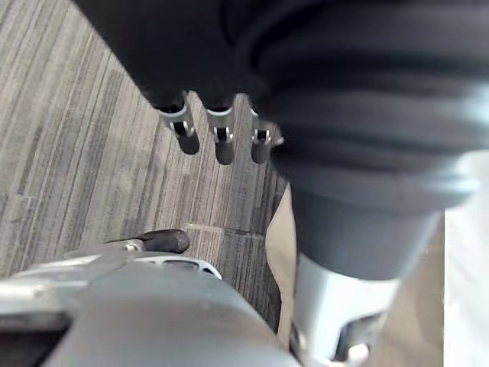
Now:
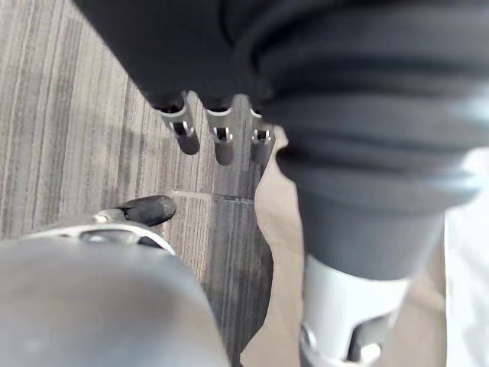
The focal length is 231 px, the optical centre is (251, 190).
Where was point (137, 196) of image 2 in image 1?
[154, 227]
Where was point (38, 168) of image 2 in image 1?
[69, 197]
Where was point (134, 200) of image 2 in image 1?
[152, 232]
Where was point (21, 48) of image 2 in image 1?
[68, 92]
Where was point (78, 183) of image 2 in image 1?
[102, 213]
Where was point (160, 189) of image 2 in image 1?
[176, 222]
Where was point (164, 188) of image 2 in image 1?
[180, 220]
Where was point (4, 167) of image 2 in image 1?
[39, 194]
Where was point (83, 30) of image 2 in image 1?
[124, 80]
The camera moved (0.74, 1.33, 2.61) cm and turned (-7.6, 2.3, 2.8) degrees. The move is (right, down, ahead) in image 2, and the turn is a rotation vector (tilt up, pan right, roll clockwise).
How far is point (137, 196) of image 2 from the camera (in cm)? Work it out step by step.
Same point in image 1: (154, 227)
Lens distortion: small
Corrected for the turn = (154, 227) rotated by (7.6, -2.3, -2.8) degrees = (146, 201)
Shift in x = 146 - 137 = 9 px, too small to triangulate
Estimated depth ~ 52.4 cm
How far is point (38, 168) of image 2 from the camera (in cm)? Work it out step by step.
Same point in image 1: (69, 197)
Lens distortion: small
Corrected for the turn = (69, 197) rotated by (7.6, -2.3, -2.8) degrees = (53, 175)
Shift in x = 53 - 38 = 15 px
Pixels from centre = 53 - 251 = -198 px
Depth = (focal length * move right - pixels from centre * move ahead) / shift = (231 * 0.74 - (-198) * 2.61) / 15 = (170.94 - (-516.78)) / 15 = 687.72 / 15 = 45.8 cm
